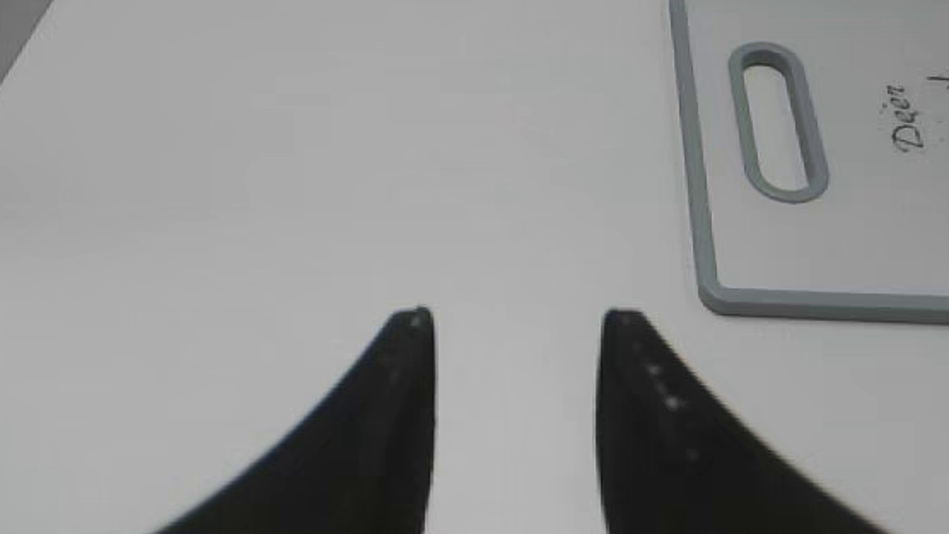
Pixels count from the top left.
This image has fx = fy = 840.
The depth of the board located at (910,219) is 39.4 centimeters.
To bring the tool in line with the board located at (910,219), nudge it right.
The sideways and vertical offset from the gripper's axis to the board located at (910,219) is 18.8 centimeters to the right and 9.6 centimeters down.
